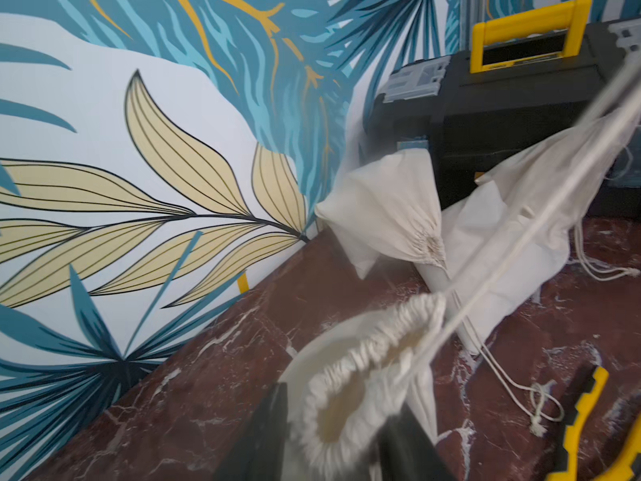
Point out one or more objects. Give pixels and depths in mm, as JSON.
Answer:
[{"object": "slumped sack", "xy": [529, 217], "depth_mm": 318}, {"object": "cinched sack", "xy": [390, 199], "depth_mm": 349}]

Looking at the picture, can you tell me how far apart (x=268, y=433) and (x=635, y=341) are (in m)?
0.405

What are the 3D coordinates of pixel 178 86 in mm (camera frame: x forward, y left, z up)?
(347, 179, 183)

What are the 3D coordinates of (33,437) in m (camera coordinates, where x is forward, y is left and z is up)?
(0.401, 0.412, -0.265)

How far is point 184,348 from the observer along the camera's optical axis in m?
0.474

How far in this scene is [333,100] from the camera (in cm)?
48.0

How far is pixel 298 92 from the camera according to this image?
438 millimetres

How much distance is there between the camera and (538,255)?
29.2cm

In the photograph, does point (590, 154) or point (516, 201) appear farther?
point (516, 201)

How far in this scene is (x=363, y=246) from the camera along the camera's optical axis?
16.03 inches

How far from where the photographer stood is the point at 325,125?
48.9cm

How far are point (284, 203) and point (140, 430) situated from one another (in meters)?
0.389

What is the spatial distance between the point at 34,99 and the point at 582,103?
582 mm

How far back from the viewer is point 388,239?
1.158ft

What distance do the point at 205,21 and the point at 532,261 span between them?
47.1 centimetres

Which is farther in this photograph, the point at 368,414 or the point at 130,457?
the point at 130,457

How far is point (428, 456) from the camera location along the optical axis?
61 mm

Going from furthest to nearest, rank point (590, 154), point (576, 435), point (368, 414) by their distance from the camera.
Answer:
point (590, 154) → point (576, 435) → point (368, 414)
